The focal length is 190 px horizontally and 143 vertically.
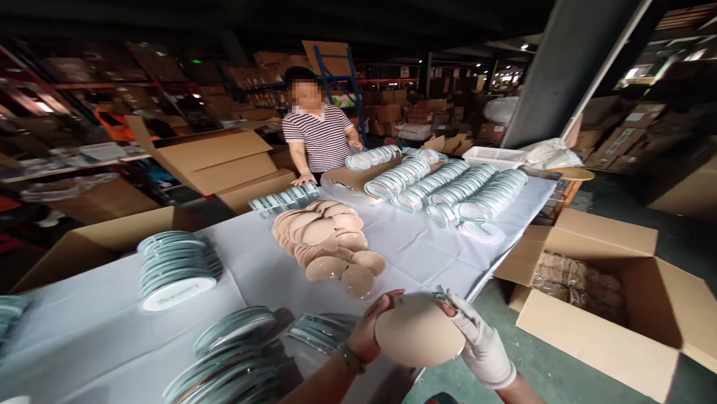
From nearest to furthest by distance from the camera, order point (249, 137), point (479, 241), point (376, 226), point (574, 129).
point (479, 241) → point (376, 226) → point (574, 129) → point (249, 137)

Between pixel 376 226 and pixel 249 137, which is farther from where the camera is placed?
pixel 249 137

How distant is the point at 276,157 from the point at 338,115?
5.603 feet

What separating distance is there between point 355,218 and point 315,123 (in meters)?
0.958

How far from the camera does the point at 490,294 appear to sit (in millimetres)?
1227

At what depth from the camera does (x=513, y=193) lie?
0.852 metres

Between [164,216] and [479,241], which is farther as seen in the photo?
[164,216]

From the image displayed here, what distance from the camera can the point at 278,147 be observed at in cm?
293.4

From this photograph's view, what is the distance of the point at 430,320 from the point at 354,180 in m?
0.991

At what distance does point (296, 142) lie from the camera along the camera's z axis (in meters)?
1.375

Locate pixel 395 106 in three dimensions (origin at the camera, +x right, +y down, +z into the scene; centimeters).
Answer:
(81.2, -274.4, 404.7)

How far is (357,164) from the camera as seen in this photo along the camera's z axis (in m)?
1.247

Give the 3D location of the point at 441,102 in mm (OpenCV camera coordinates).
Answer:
(1692, -2717, 3654)

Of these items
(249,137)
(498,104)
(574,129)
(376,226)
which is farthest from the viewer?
(498,104)

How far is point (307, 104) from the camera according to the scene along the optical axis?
43.87 inches

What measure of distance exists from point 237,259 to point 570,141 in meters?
2.404

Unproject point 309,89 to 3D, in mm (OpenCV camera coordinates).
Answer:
(-263, -830, 1119)

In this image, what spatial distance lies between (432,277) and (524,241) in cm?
114.4

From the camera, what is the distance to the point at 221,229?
1173mm

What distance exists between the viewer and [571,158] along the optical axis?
1.116 m

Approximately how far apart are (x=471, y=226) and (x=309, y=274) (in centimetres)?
70.0

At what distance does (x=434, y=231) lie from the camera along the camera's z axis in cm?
82.4

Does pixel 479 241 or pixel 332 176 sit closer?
pixel 479 241
